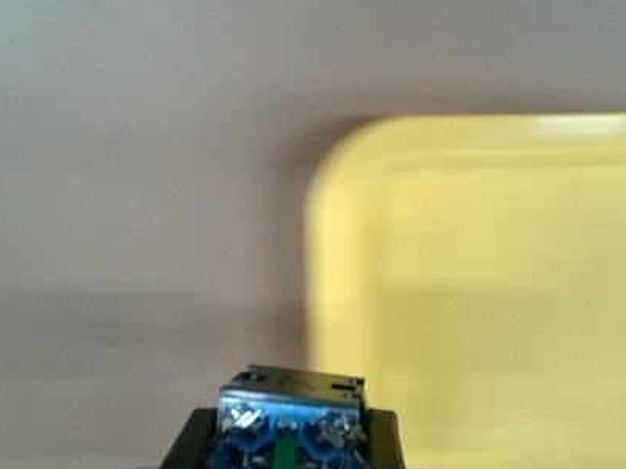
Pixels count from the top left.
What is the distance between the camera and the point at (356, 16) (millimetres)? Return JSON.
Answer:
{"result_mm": 225}
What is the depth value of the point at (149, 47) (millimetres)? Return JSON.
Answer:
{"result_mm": 225}
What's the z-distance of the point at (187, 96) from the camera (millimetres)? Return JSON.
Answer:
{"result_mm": 230}
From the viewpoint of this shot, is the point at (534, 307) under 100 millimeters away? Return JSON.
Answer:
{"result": false}
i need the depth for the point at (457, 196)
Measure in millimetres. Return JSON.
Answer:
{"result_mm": 245}
